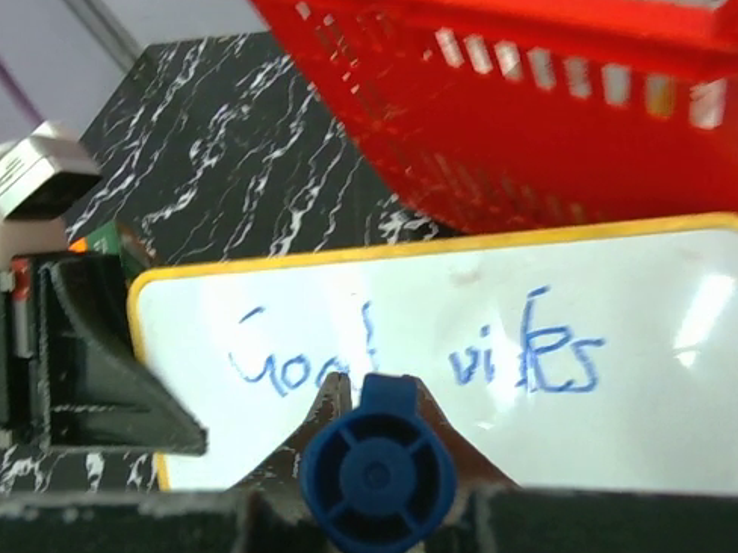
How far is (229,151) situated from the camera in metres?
0.64

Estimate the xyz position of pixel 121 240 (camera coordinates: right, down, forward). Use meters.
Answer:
(-0.209, -0.029, 0.510)

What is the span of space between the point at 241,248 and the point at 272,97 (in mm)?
205

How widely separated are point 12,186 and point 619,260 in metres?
0.28

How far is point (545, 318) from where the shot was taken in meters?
0.24

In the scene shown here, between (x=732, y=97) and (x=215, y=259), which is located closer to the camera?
(x=732, y=97)

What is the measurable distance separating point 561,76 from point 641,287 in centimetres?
8.5

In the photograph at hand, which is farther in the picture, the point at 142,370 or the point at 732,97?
the point at 142,370

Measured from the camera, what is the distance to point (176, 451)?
1.020 feet

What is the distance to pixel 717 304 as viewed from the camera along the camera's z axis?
21.5 cm

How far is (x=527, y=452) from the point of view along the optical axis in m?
0.25

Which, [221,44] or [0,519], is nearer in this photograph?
[0,519]

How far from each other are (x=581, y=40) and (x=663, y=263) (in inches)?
3.52

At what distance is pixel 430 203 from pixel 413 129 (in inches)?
3.84

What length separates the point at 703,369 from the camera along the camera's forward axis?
21.9 cm

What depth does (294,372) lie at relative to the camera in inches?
11.33

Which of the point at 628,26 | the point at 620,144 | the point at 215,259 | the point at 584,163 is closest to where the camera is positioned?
the point at 628,26

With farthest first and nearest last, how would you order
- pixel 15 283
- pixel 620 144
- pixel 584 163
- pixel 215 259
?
1. pixel 215 259
2. pixel 15 283
3. pixel 584 163
4. pixel 620 144

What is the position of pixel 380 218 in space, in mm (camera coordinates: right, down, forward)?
(10, -48, 498)

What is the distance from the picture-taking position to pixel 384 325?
268 mm

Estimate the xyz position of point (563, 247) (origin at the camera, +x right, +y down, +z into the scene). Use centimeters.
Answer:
(7.7, -1.2, 23.5)

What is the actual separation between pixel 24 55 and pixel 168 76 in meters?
0.17

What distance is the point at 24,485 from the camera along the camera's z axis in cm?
48.1
